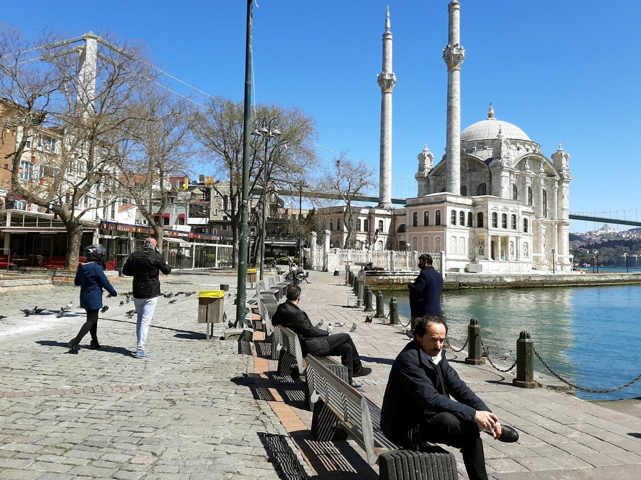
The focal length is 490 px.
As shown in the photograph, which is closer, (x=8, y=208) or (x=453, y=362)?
(x=453, y=362)

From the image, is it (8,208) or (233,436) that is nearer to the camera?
(233,436)

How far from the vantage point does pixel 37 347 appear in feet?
25.8

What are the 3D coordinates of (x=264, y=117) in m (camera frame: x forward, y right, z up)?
(31.42, -3.60, 7.93)

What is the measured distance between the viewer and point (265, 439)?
4232 millimetres

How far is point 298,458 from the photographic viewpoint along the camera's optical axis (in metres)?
3.83

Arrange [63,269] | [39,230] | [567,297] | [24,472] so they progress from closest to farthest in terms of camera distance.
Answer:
[24,472] → [63,269] → [39,230] → [567,297]

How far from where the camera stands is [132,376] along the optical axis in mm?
6334

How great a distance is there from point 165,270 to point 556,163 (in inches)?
3121

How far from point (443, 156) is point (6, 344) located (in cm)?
7158

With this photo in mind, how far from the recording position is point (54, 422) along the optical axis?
4479mm

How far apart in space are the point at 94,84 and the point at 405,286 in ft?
89.6

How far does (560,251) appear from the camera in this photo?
239ft

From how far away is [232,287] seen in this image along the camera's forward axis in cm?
2331

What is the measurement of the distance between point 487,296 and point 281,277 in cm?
2048

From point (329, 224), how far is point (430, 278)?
62142mm

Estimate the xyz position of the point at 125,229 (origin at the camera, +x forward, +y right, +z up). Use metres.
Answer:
(30.58, -12.26, 0.68)

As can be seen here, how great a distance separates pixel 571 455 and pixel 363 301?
14.6 m

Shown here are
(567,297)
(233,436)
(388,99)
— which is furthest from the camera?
(388,99)

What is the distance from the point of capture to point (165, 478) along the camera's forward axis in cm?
340

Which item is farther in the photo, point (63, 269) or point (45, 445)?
point (63, 269)

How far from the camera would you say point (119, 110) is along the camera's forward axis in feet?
66.9

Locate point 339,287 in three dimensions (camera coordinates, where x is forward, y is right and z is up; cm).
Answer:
(2714, 104, -268)
